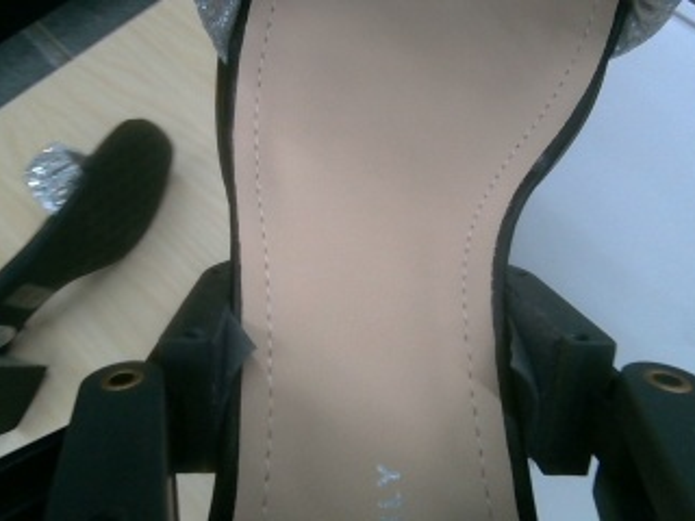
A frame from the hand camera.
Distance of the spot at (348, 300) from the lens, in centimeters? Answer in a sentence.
Measured from the camera, the spot at (348, 300) is 9.3 cm away.
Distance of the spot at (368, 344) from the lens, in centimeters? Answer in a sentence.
Measured from the camera, the spot at (368, 344) is 9.2 cm away.
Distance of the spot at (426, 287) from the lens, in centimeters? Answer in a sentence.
Measured from the camera, the spot at (426, 287) is 9.4 cm away.
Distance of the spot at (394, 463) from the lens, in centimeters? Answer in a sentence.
Measured from the camera, the spot at (394, 463) is 8.8 cm away.
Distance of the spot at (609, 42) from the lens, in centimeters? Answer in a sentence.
Measured from the camera, the spot at (609, 42) is 10.3 cm away.
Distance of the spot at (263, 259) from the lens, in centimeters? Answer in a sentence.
Measured from the camera, the spot at (263, 259) is 9.3 cm away.
